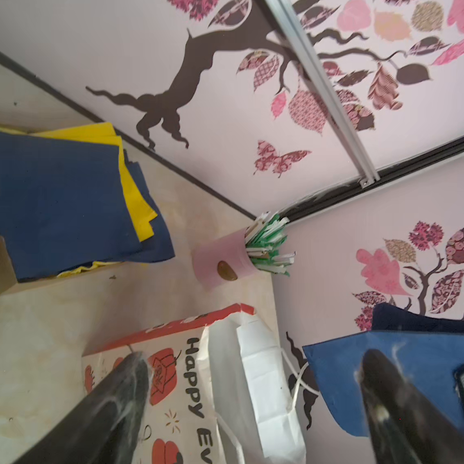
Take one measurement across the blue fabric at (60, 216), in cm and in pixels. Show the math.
True size ≈ 19.1 cm
Edges: (43, 138), (72, 267)
Size in the image = √((72 − 43)² + (267 − 138)²) = 132 px
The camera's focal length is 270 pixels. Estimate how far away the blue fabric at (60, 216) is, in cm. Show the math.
Distance from the camera = focal length × true size ÷ size in the image = 270 × 19.1 ÷ 132 = 39.1 cm
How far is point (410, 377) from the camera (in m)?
0.230
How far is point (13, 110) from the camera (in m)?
0.442
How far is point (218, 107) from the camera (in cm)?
65.0
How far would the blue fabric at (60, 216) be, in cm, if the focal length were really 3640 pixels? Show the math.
Distance from the camera = focal length × true size ÷ size in the image = 3640 × 19.1 ÷ 132 = 526.7 cm
